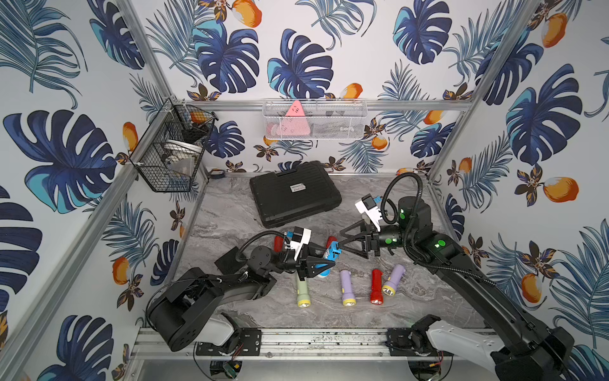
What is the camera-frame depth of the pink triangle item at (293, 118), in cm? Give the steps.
Physical size ≈ 13.1 cm
Edge pixels: (293, 100), (293, 136)
Apparent size = 136 - 100 = 36 px
Focal length ≈ 240 px
Depth = focal length · physical size / apparent size = 240 · 13.1 / 36 = 87.3 cm
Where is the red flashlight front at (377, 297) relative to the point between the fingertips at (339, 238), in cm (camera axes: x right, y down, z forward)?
15.7, 23.1, 17.7
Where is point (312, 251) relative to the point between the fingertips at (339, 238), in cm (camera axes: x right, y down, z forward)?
-7.1, 4.4, 3.9
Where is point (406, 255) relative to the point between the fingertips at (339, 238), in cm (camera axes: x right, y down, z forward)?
14.4, 2.4, -9.4
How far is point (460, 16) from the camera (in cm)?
74.5
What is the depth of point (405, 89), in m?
0.92
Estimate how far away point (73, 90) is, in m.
0.56
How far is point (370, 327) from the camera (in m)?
0.80
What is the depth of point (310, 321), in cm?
80.8
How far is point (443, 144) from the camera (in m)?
1.12
